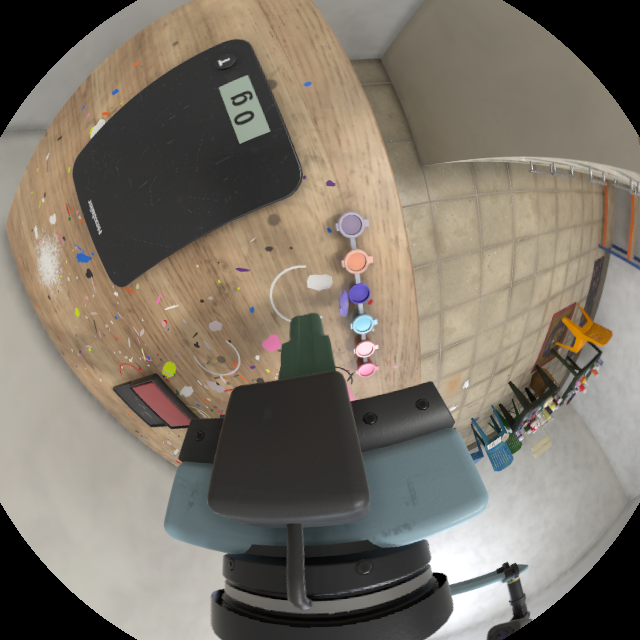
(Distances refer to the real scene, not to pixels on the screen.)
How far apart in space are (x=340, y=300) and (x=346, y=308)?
15mm

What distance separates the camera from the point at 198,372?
0.808 ft

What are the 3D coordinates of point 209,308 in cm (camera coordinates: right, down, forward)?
(-11.1, -1.2, 20.4)

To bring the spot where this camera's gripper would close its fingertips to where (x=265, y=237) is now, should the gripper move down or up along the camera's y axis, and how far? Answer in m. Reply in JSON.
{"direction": "up", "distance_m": 0.077}

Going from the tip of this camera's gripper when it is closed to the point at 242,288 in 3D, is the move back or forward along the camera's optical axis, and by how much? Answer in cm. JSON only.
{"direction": "forward", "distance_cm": 3.8}

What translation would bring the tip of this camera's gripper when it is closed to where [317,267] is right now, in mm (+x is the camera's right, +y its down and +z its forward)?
(6, -54, 34)

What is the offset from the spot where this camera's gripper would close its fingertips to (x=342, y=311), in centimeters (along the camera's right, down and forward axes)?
(2.6, -1.4, 1.6)

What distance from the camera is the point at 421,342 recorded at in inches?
48.08

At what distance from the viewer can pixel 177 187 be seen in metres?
0.128

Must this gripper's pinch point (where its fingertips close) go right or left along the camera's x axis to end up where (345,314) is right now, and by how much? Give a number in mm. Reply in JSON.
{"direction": "right", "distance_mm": 29}

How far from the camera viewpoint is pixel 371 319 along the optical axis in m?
0.201

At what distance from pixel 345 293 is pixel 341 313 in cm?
2.0

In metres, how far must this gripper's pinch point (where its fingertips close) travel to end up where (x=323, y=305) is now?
0.059

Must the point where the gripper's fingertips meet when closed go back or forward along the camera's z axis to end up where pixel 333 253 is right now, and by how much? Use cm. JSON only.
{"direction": "forward", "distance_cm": 2.8}

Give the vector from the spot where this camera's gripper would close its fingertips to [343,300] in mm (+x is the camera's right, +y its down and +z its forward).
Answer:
(27, -23, 15)

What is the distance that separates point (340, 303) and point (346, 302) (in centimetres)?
1.4

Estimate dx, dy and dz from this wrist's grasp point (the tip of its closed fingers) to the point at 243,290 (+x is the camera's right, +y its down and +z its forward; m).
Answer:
(-0.063, -0.035, 0.040)

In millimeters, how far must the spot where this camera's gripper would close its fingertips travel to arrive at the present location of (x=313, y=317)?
18

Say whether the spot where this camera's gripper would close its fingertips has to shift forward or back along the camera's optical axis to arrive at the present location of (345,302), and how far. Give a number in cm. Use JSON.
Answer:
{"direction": "forward", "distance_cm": 2.2}

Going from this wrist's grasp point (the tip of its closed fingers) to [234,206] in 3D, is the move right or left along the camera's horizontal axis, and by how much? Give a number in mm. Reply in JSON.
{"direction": "left", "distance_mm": 56}
